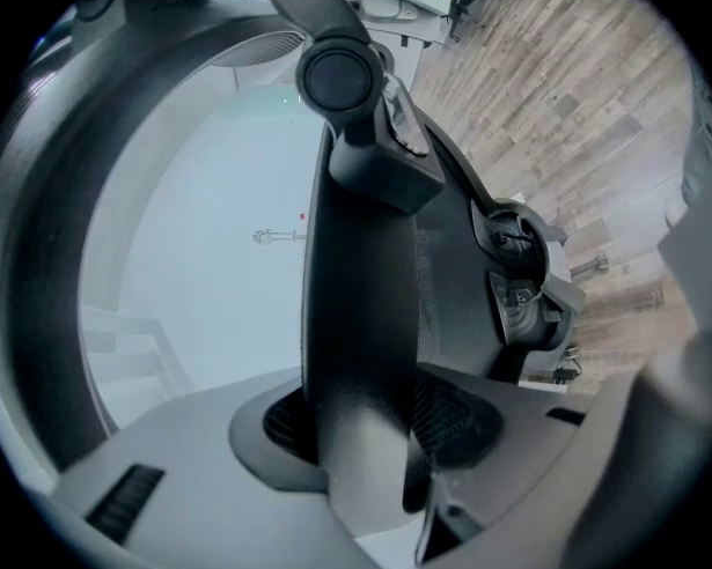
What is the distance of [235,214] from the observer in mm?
910

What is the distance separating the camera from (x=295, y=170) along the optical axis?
1030mm

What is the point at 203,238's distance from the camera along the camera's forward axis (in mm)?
850

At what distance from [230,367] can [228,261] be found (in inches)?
22.01

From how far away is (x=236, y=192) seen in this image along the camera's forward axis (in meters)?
0.94

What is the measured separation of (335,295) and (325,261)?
0.01m

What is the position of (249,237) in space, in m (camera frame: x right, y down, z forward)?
(-0.604, -0.261, 0.891)

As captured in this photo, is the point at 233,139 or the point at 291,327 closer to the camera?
the point at 291,327

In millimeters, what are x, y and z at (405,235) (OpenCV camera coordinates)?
(24, -24, 82)

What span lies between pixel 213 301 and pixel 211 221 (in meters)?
0.50

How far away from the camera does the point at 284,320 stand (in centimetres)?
83.2

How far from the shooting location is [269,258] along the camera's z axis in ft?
2.88

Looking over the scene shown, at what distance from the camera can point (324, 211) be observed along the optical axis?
0.07 metres

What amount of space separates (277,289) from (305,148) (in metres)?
1.07

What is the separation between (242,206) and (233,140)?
2.776ft

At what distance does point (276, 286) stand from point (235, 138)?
144.6cm

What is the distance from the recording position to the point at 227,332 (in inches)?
30.74

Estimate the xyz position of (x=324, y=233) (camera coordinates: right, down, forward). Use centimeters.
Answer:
(-1.3, -2.2, 7.2)

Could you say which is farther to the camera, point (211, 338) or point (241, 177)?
point (241, 177)

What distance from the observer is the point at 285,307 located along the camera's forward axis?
2.774 ft
